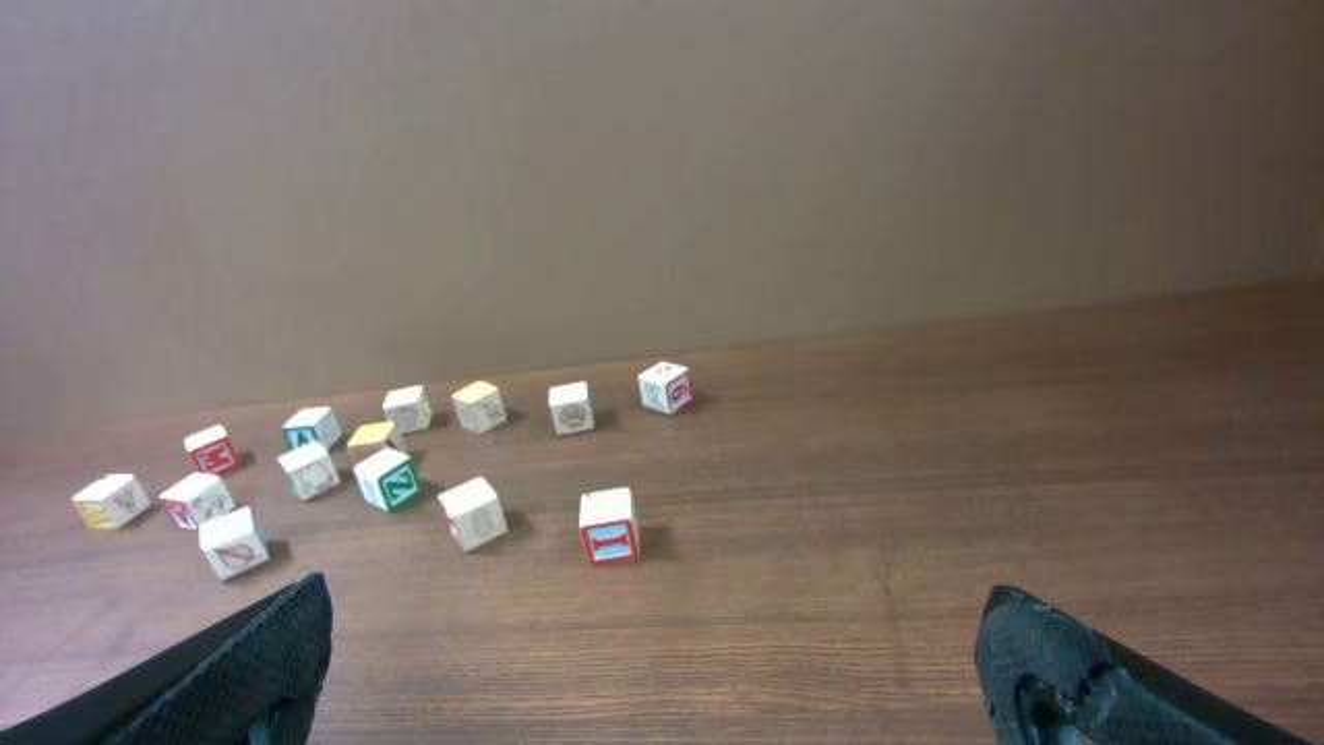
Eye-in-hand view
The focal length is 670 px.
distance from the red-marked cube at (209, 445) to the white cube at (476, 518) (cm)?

about 30.0cm

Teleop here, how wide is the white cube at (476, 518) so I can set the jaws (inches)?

about 1.2in

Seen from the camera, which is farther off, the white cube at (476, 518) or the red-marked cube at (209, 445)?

the red-marked cube

